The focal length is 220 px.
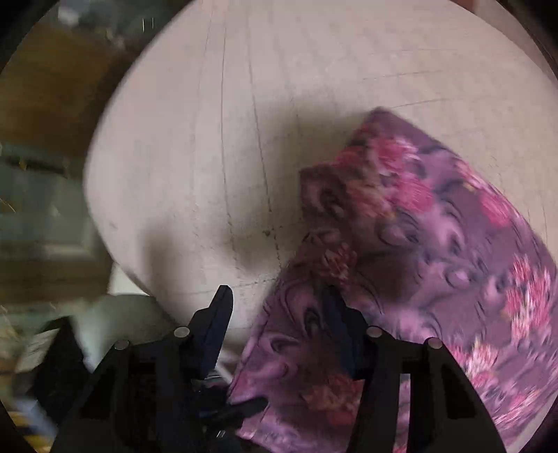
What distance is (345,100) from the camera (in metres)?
0.142

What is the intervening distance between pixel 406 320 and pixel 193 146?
0.738 ft

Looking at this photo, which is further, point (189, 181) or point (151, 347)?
point (189, 181)

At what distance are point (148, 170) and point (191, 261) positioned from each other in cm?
12.8

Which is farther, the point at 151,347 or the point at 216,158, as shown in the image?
the point at 216,158

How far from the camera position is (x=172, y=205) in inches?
7.54

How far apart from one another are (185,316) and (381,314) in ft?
0.561

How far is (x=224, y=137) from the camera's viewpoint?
17.5 centimetres

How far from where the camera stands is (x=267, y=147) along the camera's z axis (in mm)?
161

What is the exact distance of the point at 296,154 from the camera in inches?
6.00

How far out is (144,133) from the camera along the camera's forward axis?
225 millimetres

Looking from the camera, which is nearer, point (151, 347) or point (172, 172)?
point (151, 347)

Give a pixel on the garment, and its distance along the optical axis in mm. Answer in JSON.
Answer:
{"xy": [419, 244], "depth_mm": 99}

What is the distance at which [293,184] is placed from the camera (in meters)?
0.152

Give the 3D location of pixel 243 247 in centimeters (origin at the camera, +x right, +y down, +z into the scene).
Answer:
(-2.6, 1.2, 16.2)

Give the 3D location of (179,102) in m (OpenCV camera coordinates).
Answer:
(-0.119, -0.158, 0.205)

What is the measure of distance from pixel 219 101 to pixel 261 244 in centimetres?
15.2

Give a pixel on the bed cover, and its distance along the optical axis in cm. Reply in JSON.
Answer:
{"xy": [209, 157], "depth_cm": 17.9}

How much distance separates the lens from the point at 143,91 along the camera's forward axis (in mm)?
247
